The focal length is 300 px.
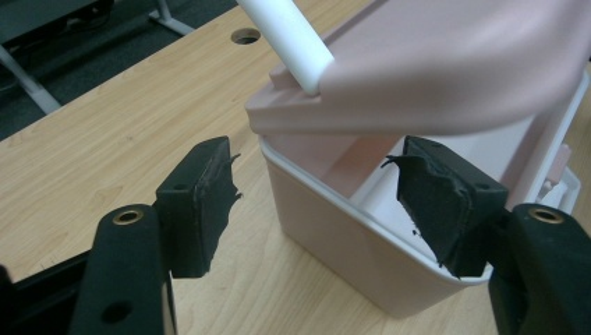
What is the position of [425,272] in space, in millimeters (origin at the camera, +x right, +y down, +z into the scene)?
(66, 53, 153)

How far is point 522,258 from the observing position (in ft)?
0.203

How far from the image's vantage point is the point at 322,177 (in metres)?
0.207

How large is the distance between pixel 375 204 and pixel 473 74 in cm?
12.3

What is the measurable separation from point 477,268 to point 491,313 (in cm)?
22.5

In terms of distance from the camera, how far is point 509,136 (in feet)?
0.743

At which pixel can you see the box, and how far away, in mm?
(335, 231), 199 mm

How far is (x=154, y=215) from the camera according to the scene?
0.071m

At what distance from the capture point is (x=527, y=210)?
0.229ft

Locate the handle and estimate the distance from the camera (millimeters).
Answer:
(290, 38), 120 millimeters

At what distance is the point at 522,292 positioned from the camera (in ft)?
0.217

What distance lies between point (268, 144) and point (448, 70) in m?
0.127

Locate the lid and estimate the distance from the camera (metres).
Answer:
(453, 77), 0.081 metres

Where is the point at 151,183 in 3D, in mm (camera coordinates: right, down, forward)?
(-161, 18, 336)

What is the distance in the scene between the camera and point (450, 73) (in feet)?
0.267

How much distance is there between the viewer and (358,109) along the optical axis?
11.1cm

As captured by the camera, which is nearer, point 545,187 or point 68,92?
point 545,187

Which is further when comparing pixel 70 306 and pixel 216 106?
pixel 216 106

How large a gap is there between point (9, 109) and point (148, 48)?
70.6cm

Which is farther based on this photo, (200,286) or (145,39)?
(145,39)
